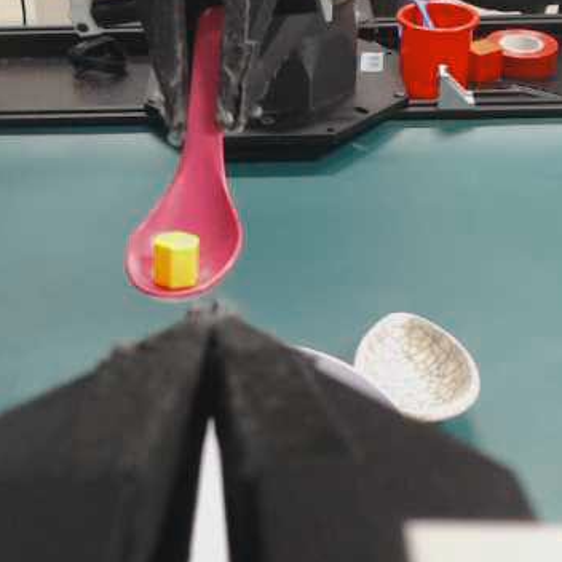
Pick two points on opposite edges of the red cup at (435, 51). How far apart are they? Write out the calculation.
Actual size ≈ 5.5 cm
Edges: (401, 51), (468, 51)
Apparent size = 468 - 401 = 67 px
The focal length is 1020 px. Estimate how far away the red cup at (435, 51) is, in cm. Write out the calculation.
Distance from the camera = focal length × actual size / apparent size = 1020 × 5.5 / 67 = 83.7 cm
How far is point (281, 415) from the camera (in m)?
0.077
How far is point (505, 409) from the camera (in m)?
0.547
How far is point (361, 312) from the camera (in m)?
0.618
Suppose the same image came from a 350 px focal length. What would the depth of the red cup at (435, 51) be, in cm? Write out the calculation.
Distance from the camera = focal length × actual size / apparent size = 350 × 5.5 / 67 = 28.7 cm
